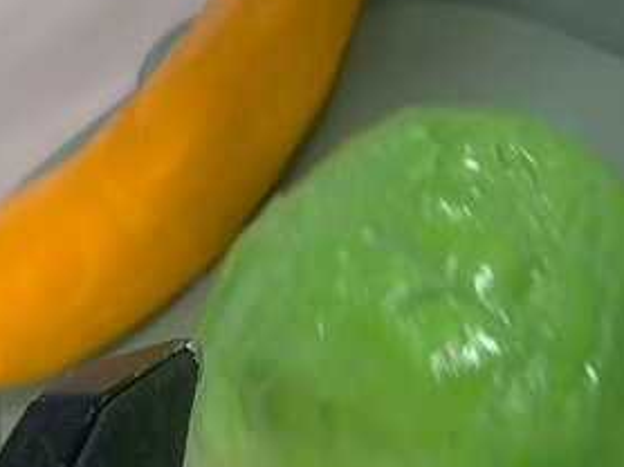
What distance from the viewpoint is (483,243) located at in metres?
0.100

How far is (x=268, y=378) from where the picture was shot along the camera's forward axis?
106 millimetres

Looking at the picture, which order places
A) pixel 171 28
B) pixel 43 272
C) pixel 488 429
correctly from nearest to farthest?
pixel 488 429 → pixel 43 272 → pixel 171 28

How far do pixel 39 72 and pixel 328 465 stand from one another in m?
0.213

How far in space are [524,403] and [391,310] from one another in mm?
18

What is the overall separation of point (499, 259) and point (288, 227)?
0.031 meters

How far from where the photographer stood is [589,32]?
19.7cm

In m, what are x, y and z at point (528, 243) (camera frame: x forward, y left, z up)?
(0.100, -0.025, -0.001)

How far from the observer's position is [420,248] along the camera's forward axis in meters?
0.102

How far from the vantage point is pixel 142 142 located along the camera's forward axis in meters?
0.191

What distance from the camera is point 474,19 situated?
0.215 m

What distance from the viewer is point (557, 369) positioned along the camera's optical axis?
0.095 m

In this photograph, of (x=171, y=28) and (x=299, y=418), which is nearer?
(x=299, y=418)

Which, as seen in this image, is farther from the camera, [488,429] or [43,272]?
[43,272]

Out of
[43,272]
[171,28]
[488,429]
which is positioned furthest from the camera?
[171,28]

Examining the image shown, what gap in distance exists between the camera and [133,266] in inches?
7.36

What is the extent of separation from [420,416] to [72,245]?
10.7 centimetres

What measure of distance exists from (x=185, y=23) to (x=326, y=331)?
0.609 ft

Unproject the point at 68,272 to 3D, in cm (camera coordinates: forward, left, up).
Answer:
(18.3, 4.8, -0.8)

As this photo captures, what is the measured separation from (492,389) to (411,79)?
0.415ft

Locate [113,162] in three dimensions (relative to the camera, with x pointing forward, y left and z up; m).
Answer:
(0.190, 0.040, 0.014)

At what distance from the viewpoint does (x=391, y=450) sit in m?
0.097
